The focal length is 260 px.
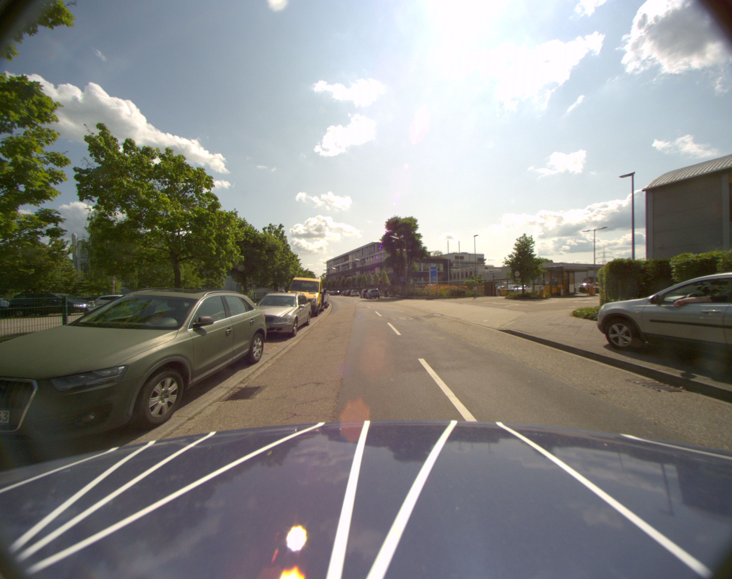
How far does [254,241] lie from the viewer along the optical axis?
20178mm

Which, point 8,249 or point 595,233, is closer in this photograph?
point 8,249

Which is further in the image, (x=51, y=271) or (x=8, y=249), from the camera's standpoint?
(x=51, y=271)

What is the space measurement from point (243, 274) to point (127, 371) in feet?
67.2

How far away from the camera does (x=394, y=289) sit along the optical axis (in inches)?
1741

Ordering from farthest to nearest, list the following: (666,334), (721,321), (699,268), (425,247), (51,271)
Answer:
1. (425,247)
2. (51,271)
3. (699,268)
4. (666,334)
5. (721,321)

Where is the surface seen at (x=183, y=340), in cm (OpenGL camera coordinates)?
(-257, -67, -359)

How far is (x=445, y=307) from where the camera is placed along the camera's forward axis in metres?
20.6

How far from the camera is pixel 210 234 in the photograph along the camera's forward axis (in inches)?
453

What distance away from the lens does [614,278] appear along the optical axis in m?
10.5

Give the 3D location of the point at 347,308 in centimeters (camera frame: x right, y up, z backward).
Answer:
(-173, -139, -2209)

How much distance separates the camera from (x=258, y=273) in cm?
2200

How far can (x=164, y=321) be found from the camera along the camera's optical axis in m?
4.75

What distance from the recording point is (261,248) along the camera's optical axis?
20760 millimetres

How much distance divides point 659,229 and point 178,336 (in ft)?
78.2

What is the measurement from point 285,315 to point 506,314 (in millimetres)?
12041

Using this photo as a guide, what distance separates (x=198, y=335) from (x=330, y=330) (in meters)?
7.22

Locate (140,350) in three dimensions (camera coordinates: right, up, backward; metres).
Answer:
(-2.69, -0.69, -3.04)

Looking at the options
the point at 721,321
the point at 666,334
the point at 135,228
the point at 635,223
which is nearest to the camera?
the point at 721,321

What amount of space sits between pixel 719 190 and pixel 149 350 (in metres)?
24.2

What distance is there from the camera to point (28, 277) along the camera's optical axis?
20.5 m

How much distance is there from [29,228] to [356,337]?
10804mm

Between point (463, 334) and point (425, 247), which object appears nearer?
point (463, 334)
